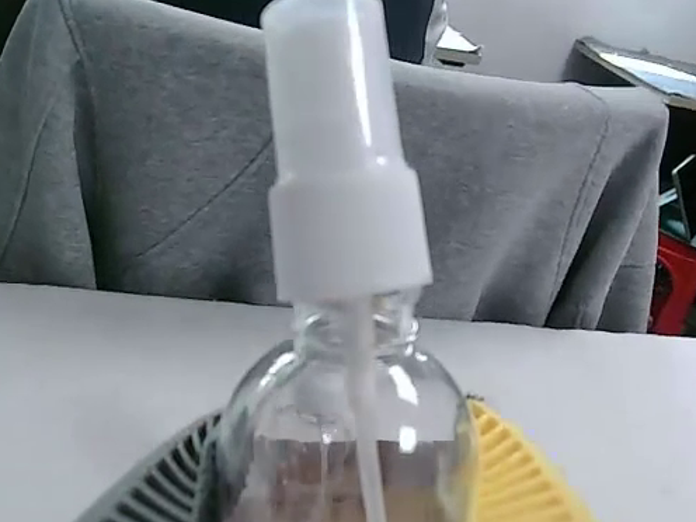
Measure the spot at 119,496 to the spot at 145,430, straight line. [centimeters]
27.7 cm
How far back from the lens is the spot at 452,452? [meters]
0.094 m
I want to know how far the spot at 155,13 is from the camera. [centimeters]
36.4 cm
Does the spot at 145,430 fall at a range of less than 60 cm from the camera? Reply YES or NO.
YES
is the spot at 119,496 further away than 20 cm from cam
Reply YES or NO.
NO
